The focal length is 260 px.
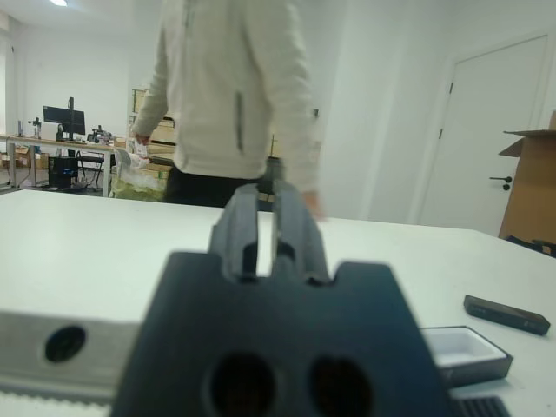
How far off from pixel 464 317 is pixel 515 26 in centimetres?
328.6

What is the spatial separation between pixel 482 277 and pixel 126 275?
0.59 metres

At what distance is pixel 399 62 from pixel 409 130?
792 millimetres

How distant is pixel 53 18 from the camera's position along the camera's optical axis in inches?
132.42

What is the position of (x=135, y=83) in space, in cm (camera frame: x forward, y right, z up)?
(333.8, -169.9, 165.2)

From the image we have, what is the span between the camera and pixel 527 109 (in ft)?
6.73

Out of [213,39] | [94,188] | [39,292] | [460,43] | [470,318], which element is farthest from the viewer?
[94,188]

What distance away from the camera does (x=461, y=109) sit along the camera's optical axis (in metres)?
2.73

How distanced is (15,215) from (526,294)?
3.002 feet

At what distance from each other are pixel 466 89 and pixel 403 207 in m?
1.43

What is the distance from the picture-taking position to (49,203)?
0.58 m

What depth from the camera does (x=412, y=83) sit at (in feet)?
9.92

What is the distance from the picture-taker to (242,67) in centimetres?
69.3

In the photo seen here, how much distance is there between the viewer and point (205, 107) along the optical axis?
72.9 centimetres

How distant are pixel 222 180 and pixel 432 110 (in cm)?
330.4

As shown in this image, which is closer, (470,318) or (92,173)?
(470,318)

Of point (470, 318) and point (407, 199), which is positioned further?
point (407, 199)

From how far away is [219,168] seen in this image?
785mm

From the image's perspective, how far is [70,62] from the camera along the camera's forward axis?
3477 millimetres

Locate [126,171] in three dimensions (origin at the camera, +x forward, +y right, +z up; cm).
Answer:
(248.9, -134.8, 37.5)

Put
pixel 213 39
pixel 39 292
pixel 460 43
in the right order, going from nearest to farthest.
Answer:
pixel 39 292, pixel 213 39, pixel 460 43

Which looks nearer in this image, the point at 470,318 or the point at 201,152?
the point at 470,318

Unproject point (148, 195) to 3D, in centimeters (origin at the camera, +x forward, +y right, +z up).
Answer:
(249.4, -113.9, 14.7)
